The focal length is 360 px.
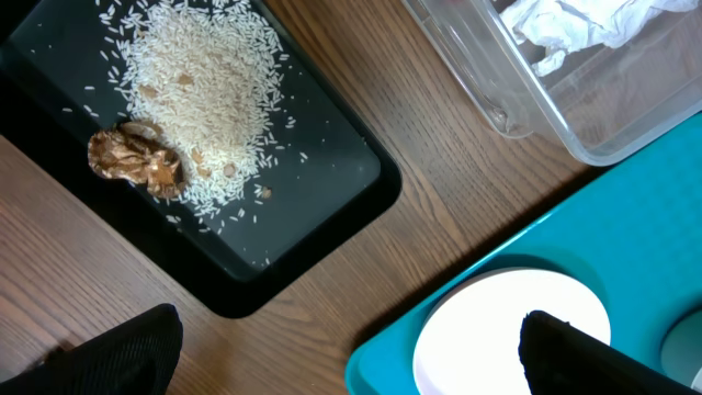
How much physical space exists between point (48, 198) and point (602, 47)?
451mm

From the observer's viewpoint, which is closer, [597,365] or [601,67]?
[597,365]

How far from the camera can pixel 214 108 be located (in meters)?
0.267

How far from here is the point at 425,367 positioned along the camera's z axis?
13.85 inches

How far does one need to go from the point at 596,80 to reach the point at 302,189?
0.812 ft

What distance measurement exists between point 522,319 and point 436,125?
0.692 ft

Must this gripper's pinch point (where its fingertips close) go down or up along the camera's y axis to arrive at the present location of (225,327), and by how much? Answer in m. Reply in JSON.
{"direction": "down", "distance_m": 0.089}

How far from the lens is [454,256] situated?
32.3cm

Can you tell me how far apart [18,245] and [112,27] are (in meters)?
0.203

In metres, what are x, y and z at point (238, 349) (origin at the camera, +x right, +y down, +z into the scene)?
(-0.112, 0.147, 0.348)

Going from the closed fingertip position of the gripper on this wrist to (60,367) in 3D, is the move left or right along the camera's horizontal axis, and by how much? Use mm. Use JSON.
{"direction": "left", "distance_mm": 49}

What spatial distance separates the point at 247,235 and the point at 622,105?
1.068 feet

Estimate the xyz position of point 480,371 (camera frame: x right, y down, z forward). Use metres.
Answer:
(0.133, 0.177, 0.365)

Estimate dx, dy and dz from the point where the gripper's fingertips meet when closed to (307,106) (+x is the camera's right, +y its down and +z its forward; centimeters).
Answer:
(-3.3, -10.4, 17.7)

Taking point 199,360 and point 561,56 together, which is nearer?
point 561,56

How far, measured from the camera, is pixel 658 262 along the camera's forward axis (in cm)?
33.2

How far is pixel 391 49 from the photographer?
10.34 inches

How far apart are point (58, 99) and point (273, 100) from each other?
6.23 inches

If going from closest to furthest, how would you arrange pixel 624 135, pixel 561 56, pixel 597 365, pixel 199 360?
1. pixel 597 365
2. pixel 624 135
3. pixel 561 56
4. pixel 199 360

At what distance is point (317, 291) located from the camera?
0.329 metres

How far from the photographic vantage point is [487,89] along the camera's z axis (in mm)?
272

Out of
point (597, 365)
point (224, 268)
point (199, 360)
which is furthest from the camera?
point (199, 360)

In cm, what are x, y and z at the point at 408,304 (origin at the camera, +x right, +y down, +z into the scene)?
(5.3, 10.0, 33.8)

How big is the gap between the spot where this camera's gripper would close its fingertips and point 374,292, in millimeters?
244

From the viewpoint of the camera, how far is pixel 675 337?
0.352m

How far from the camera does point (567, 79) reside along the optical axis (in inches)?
10.75

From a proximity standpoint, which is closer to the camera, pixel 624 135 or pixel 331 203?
pixel 624 135
